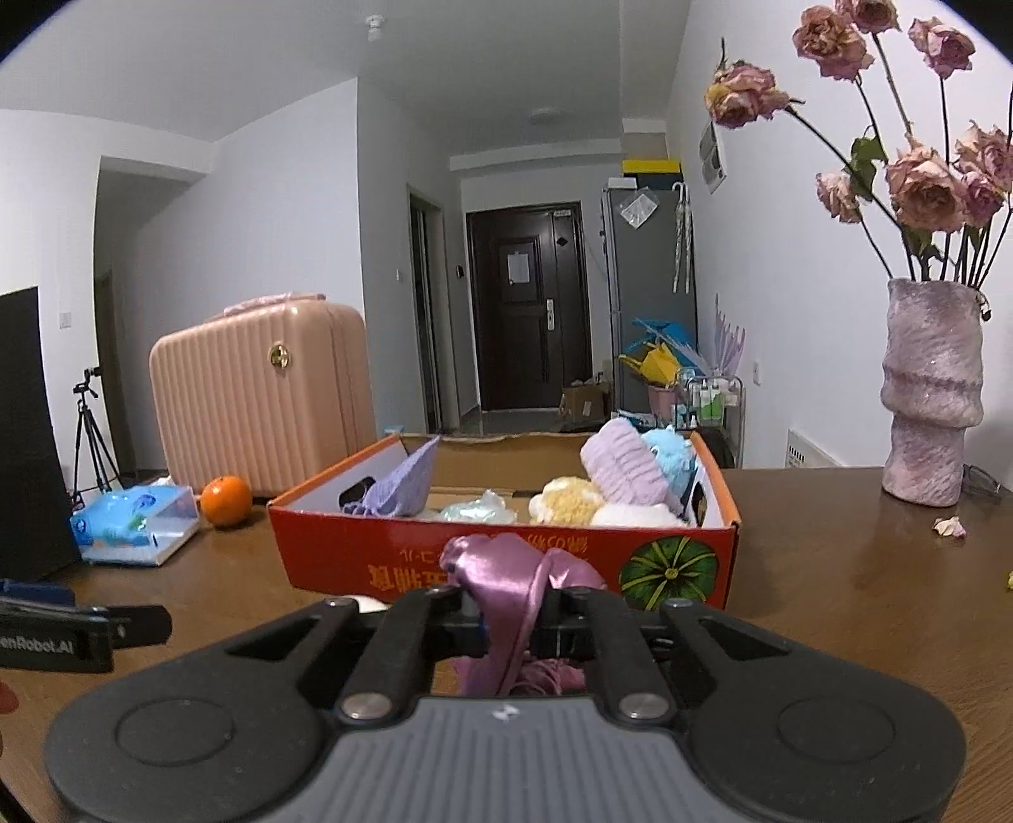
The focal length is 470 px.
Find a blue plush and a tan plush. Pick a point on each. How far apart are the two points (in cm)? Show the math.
Blue plush: pixel (673, 452), depth ~ 39.5 cm
Tan plush: pixel (568, 501), depth ~ 33.0 cm
Gap across the image ~ 10.8 cm
Depth gap = 39.5 - 33.0 = 6.5 cm
Straight-line distance = sqrt(gap across the image**2 + depth gap**2) = sqrt(10.8**2 + 6.5**2) = 12.6 cm
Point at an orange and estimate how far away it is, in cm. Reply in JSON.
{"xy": [226, 498], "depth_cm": 45.9}
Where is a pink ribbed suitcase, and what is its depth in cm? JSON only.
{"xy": [261, 392], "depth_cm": 48.7}
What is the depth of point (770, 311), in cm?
139.8
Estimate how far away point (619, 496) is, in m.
0.37
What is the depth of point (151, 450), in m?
3.33
